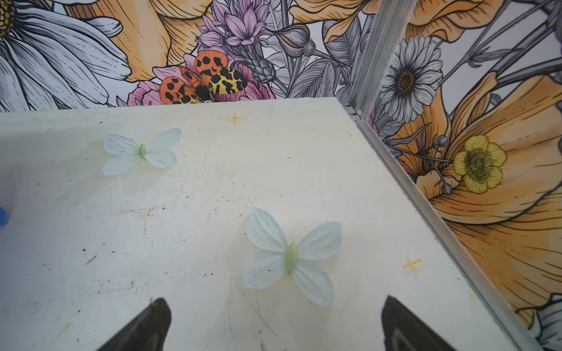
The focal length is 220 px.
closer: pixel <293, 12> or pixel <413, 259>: pixel <413, 259>
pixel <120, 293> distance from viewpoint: 18 cm
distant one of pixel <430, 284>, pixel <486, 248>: pixel <486, 248>
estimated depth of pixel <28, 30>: 29 cm
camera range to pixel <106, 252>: 20 cm
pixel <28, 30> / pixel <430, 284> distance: 56 cm
